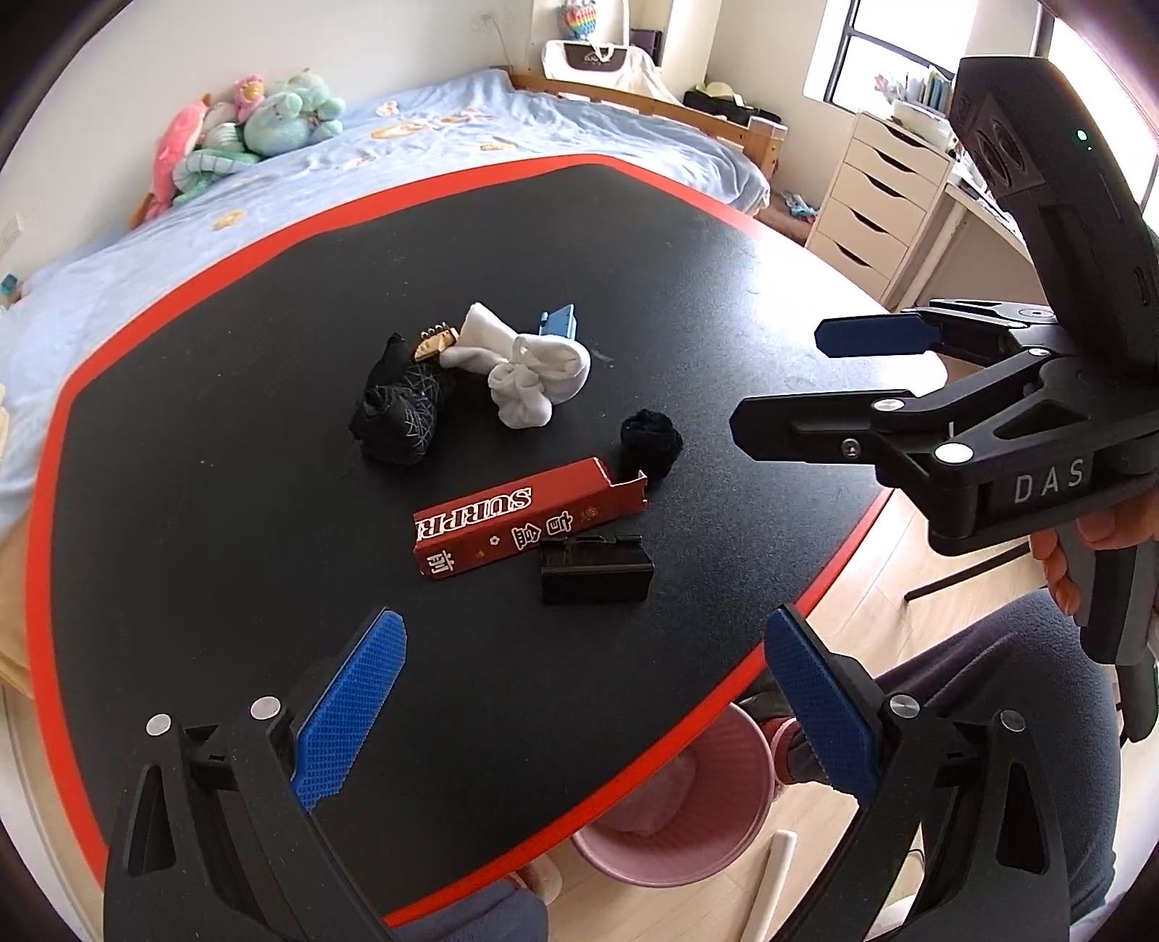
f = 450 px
Can I get the width of the red carton located at x=526, y=515, in inches? Return JSON.

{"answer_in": 1.0}

Tell me the distance from the camera to the red carton located at x=526, y=515. Give it in inches. Return JSON.

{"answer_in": 6.4}

Which object, the black binder clip located at x=595, y=568 or the black fuzzy ball located at x=650, y=441, has more distance to the camera? Return JSON.

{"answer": "black fuzzy ball"}

Do you know how wide the black fuzzy ball located at x=650, y=441 is, in inches? Return JSON.

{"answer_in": 1.1}

Which one is less deep in the scene, the pink waste bin located at x=676, y=827 or the wooden clip located at x=434, y=341? Return JSON.

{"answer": "wooden clip"}

Give me a length estimate for the red carton located at x=526, y=515. Give it in inches. Return JSON.

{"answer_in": 3.7}

How far is it from the black fuzzy ball located at x=650, y=441 over to the black binder clip located at x=595, y=568, in inches? Return JSON.

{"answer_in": 2.4}

